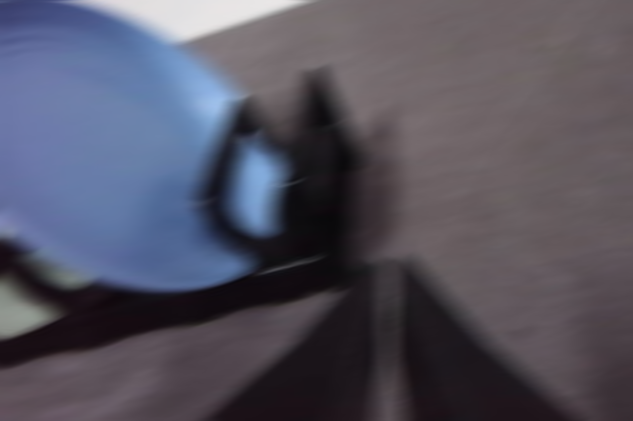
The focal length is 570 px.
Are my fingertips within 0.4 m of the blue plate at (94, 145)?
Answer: Yes
